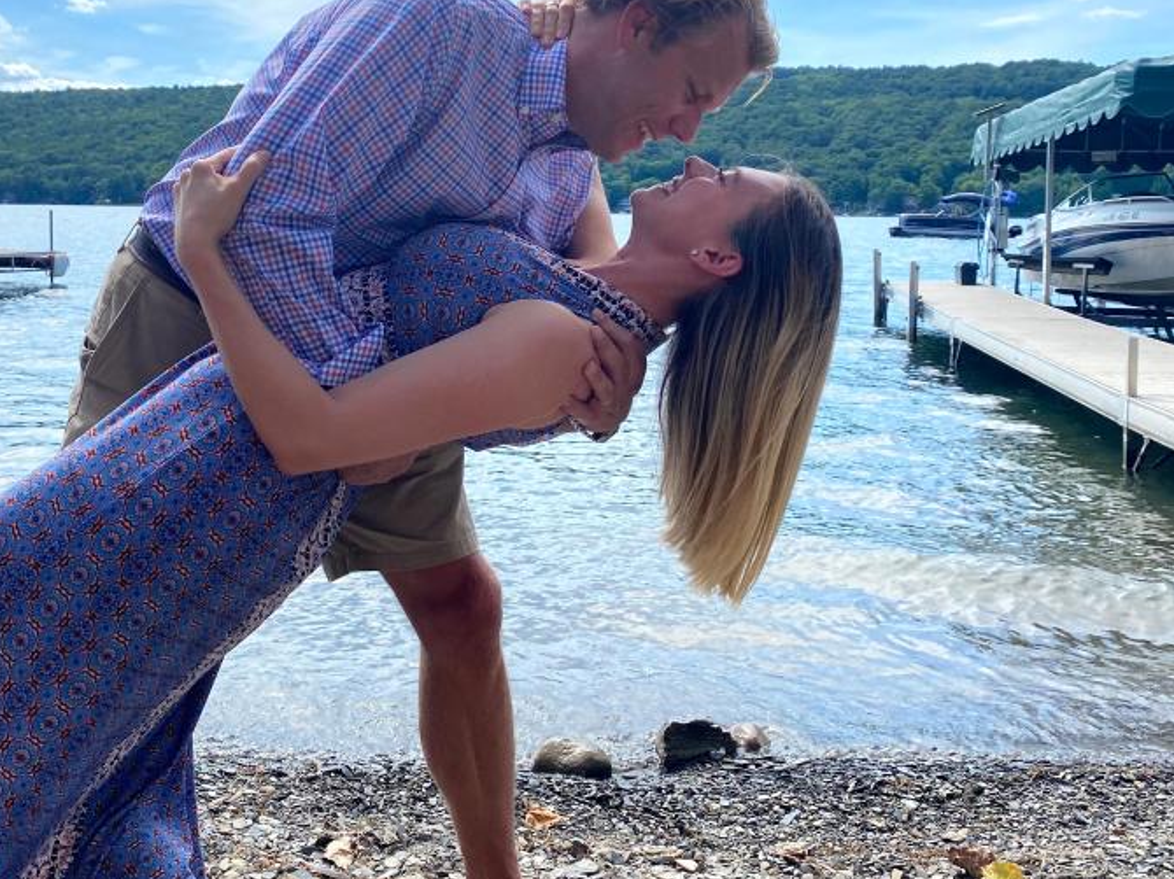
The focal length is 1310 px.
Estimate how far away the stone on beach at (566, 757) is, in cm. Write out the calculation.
Edge pixels: (533, 755), (612, 764)
Physical size ≈ 26.3 cm
Size in pixels = √((612 - 533)² + (764 - 755)²) = 80 px
Depth = focal length · physical size / size in pixels = 1310 · 26.3 / 80 = 430.7 cm
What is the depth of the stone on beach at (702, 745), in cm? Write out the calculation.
Edge pixels: (658, 759), (737, 741)
Physical size ≈ 27.8 cm
Size in pixels = √((737 - 658)² + (759 - 741)²) = 81 px
Depth = focal length · physical size / size in pixels = 1310 · 27.8 / 81 = 449.6 cm
